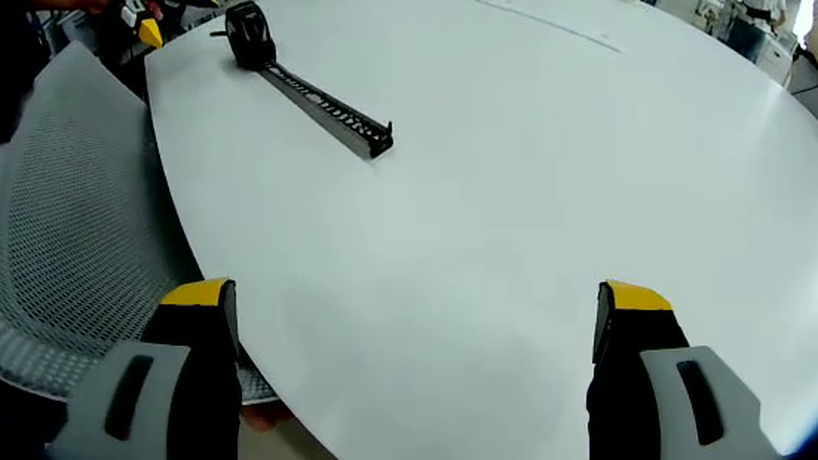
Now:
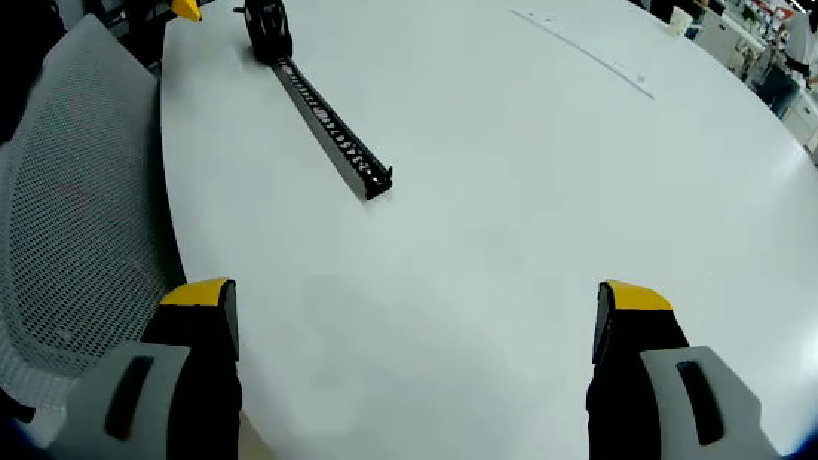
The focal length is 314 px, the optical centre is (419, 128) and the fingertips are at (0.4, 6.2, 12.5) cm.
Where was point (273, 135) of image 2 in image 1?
[269, 124]
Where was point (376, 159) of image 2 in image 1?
[374, 121]
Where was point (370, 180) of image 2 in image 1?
[372, 139]
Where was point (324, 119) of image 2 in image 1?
[318, 101]
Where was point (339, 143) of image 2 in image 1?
[336, 116]
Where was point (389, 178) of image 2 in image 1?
[390, 134]
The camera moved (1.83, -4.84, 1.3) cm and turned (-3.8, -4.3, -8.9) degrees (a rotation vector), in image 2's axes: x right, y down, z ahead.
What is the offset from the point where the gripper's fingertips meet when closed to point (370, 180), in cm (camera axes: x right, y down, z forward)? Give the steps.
In image 1: (372, 139)
Lens distortion: small
Corrected for the turn = (372, 139) rotated by (3.8, 4.3, 8.9) degrees = (396, 113)
Shift in y = 113 - 180 = -67 px
Pixels from centre = 113 - 128 = -15 px
Depth = (focal length · move down - pixels from centre · move ahead) / shift = (314 · (-4.84) - (-15) · 1.3) / (-67) = (-1519.76 - (-19.5)) / (-67) = -1500.26 / (-67) = 22.4 cm
Right of the camera = (x - centre x) · depth / focal length = (370 - 419) · 22.4 / 314 = -3.5 cm
Down from the camera = (y - centre y) · depth / focal length = (180 - 128) · 22.4 / 314 = 3.7 cm
Offset = (right, down, depth) - fingertips = (-3.5, 3.7, 22.4) - (0.4, 6.2, 12.5) = (-3.9, -2.5, 9.9) cm
Between the fingers? no
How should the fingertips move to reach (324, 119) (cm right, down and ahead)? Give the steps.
In image 1: (318, 101)
Lens distortion: small
Corrected for the turn = (318, 101) rotated by (3.8, 4.3, 8.9) degrees = (349, 67)
Shift in y = 67 - 119 = -52 px
Pixels from centre = 67 - 128 = -61 px
Depth = (focal length · move down - pixels from centre · move ahead) / shift = (314 · (-4.84) - (-61) · 1.3) / (-52) = (-1519.76 - (-79.3)) / (-52) = -1440.46 / (-52) = 27.7 cm
Right of the camera ≈ -8.7 cm
Down from the camera ≈ -0.8 cm
Offset = (right, down, depth) - fingertips = (-8.7, -0.8, 27.7) - (0.4, 6.2, 12.5) = (-9.1, -7.0, 15.2) cm
Between the fingers? no
